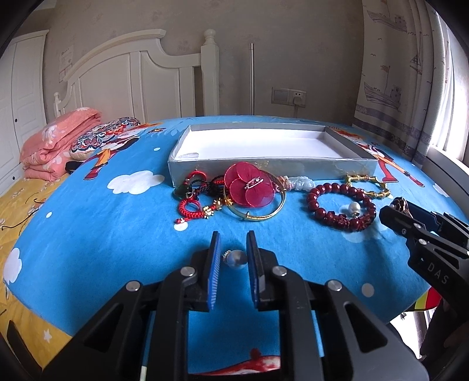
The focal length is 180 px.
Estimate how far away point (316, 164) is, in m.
0.198
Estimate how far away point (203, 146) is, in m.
0.294
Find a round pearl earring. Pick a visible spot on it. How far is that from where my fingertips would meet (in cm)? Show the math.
Where the fingertips would meet: at (233, 240), depth ≈ 13.1 cm
Round pearl earring: at (236, 258), depth ≈ 11.2 cm
Ahead = object depth − fingertip depth = 11.2 − 13.1 = -1.9 cm
Right of the fingertips ≈ 0.2 cm
Down from the fingertips ≈ 0.8 cm
Distance = √(ahead² + right² + down²) = √((-1.9)² + 0.2² + 0.8²) = 2.1 cm
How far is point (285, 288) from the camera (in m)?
0.062
